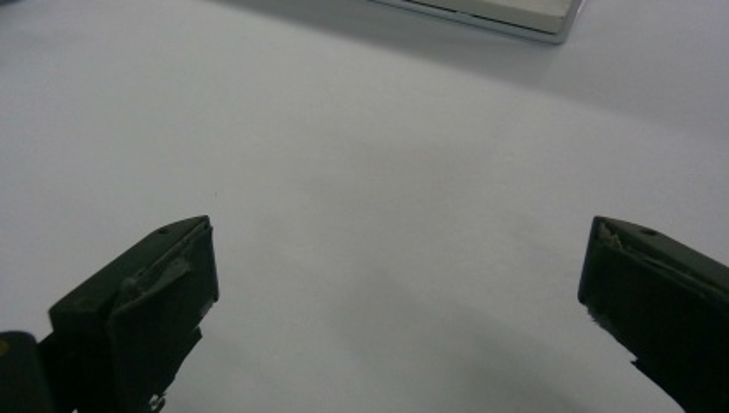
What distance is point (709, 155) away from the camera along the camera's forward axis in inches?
6.30

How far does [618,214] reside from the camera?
0.148 meters

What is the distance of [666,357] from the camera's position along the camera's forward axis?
0.069m

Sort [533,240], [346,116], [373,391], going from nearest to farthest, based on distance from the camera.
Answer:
[373,391] → [533,240] → [346,116]

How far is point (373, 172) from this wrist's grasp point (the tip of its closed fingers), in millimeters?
62

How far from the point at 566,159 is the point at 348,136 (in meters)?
0.101

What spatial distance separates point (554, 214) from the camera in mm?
151

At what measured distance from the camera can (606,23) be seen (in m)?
0.217

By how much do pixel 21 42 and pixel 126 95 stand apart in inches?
4.54

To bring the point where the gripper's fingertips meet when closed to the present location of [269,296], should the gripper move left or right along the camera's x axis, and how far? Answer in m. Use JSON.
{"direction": "left", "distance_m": 0.045}

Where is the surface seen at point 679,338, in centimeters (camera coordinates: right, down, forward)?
(5.6, 2.3, 6.6)

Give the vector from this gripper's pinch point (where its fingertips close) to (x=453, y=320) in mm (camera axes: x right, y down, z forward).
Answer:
(22, 34, 18)

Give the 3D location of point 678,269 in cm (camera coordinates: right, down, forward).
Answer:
(5.7, 1.1, 6.7)

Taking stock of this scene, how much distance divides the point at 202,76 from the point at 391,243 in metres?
0.159

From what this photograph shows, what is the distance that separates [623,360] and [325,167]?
5.25 inches

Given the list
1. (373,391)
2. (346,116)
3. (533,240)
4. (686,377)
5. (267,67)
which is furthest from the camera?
(267,67)

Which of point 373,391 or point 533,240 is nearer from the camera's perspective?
point 373,391

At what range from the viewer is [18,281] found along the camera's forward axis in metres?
0.153

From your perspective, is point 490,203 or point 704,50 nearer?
point 490,203

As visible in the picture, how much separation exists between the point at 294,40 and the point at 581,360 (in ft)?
0.734

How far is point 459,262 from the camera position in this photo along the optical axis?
142 mm

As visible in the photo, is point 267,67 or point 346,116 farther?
point 267,67

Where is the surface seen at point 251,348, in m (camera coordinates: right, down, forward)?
(-0.039, 0.050, 0.130)

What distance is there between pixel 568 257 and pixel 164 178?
0.589 ft

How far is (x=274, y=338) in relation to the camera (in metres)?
0.132

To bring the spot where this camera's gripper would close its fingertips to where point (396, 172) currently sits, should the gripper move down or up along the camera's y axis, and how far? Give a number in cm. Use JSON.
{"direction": "up", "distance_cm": 2.2}

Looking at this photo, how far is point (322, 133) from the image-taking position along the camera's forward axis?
0.187 meters
